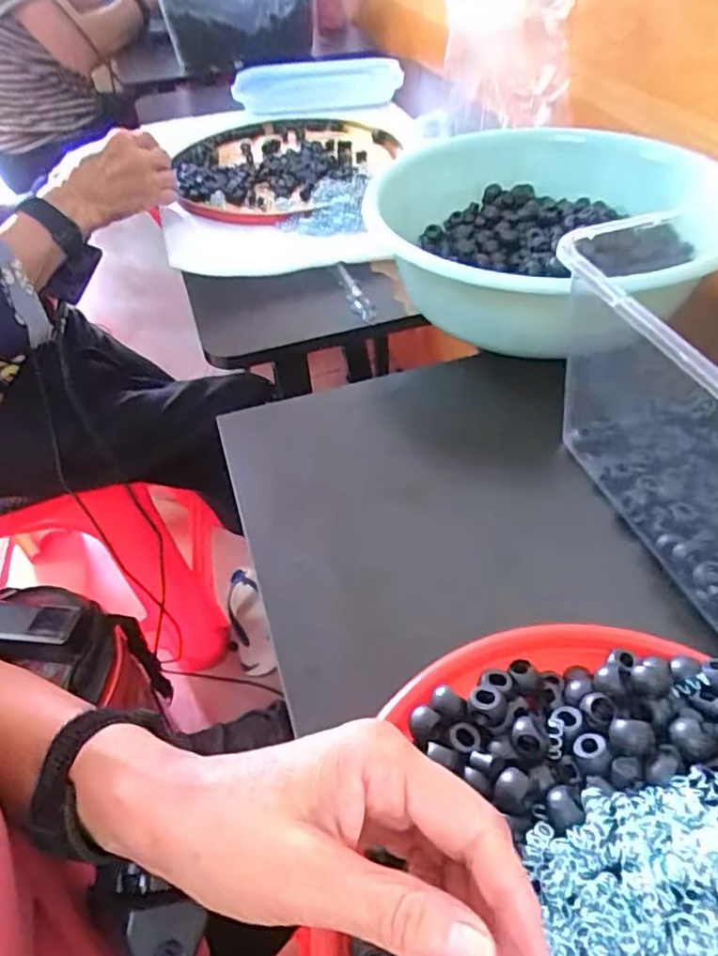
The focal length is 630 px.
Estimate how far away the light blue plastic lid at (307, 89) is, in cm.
89.3
